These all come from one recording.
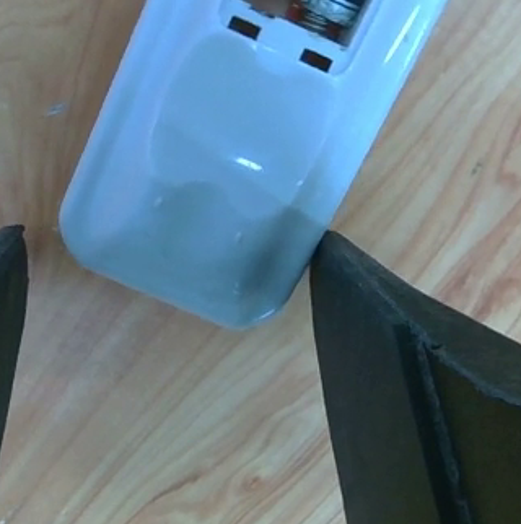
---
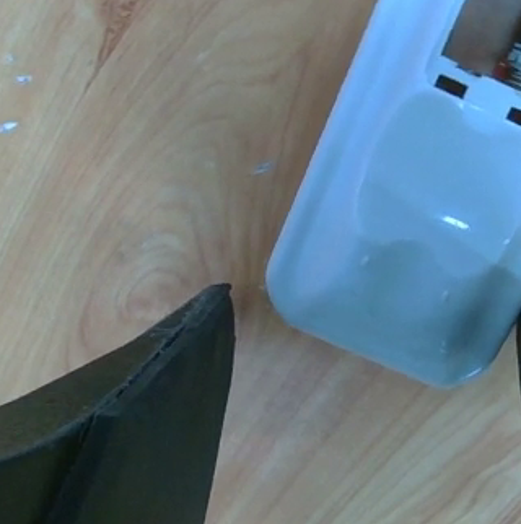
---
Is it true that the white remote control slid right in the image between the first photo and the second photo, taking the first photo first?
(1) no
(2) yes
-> (2)
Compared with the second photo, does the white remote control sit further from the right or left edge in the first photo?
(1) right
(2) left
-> (1)
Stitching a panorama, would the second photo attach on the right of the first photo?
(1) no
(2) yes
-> (1)
